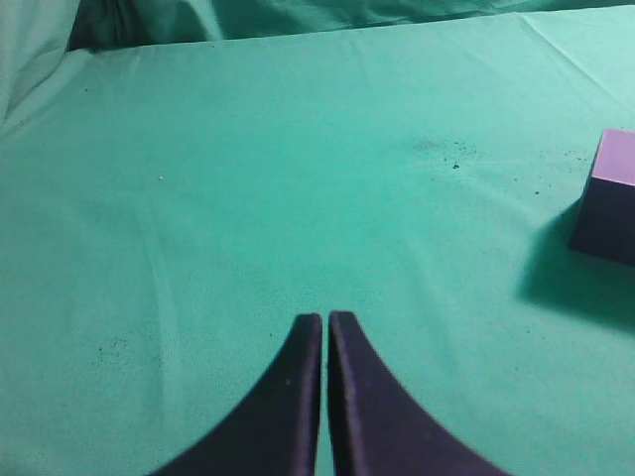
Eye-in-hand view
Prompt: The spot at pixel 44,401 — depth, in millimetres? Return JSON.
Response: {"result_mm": 216}

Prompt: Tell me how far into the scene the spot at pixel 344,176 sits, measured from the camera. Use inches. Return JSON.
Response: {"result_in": 12.6}

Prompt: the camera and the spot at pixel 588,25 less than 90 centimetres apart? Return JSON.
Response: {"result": true}

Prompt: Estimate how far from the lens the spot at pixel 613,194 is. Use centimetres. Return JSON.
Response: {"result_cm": 22.2}

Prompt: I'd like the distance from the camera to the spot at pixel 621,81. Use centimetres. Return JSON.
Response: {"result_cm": 37.8}

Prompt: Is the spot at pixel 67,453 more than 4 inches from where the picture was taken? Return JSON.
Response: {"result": true}

